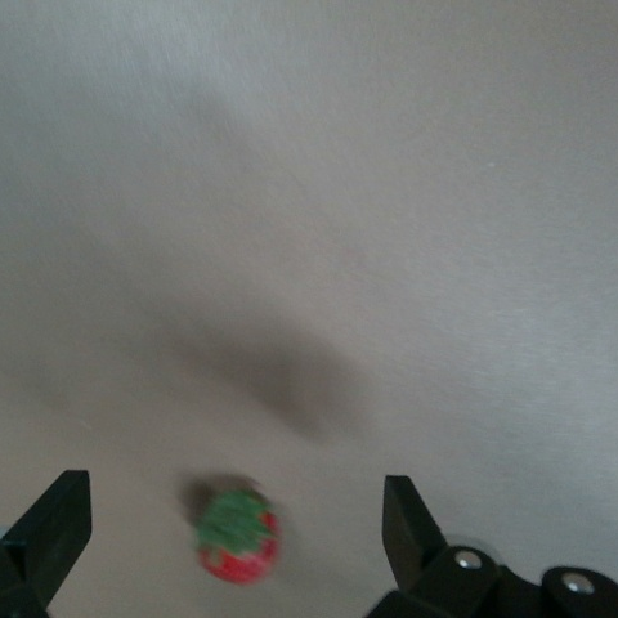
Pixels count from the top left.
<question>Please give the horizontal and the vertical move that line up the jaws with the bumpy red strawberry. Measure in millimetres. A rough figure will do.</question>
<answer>Left by 2 millimetres and down by 21 millimetres.</answer>
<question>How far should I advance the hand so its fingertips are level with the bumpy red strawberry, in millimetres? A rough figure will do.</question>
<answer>About 22 millimetres.</answer>
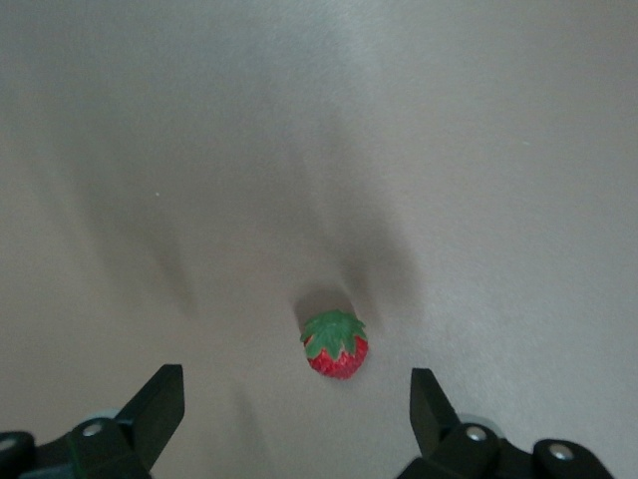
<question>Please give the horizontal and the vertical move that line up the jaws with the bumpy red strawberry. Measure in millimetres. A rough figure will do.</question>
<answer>Right by 15 millimetres and up by 17 millimetres.</answer>
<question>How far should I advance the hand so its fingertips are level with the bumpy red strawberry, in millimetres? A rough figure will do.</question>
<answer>About 15 millimetres.</answer>
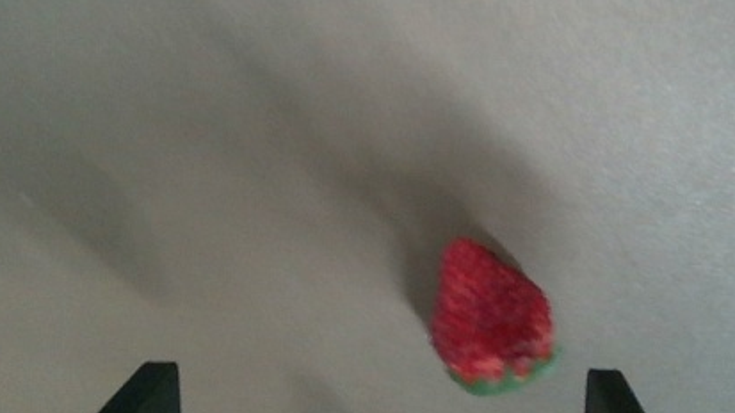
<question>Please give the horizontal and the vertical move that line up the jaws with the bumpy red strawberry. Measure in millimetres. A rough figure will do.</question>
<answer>Right by 26 millimetres and up by 18 millimetres.</answer>
